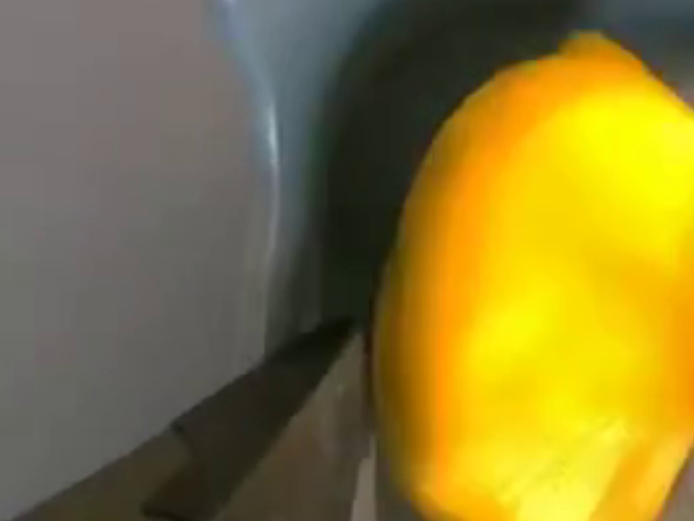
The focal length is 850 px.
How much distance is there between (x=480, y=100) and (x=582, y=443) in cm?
4.9

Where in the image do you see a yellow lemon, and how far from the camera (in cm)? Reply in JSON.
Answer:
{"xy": [559, 294], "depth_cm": 11.2}

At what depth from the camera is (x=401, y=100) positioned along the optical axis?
0.516 ft

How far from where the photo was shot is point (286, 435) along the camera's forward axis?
7.7cm

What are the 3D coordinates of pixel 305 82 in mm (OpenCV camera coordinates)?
(-6, -25, 122)

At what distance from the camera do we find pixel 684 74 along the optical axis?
0.16 metres

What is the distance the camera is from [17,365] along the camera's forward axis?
166mm

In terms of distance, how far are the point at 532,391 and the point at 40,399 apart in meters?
0.10

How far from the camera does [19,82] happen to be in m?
0.17

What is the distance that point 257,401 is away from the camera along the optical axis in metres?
0.08

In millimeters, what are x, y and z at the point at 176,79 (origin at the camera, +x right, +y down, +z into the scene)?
(-32, -34, 165)

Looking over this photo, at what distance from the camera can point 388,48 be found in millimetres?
148

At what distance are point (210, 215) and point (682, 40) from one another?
0.10 metres

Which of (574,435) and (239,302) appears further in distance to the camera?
(239,302)

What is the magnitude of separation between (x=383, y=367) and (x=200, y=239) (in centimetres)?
5.9

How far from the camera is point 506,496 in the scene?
0.11 meters

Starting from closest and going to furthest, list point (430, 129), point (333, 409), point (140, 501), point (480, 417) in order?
point (140, 501) → point (333, 409) → point (480, 417) → point (430, 129)

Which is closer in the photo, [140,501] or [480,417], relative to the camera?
[140,501]
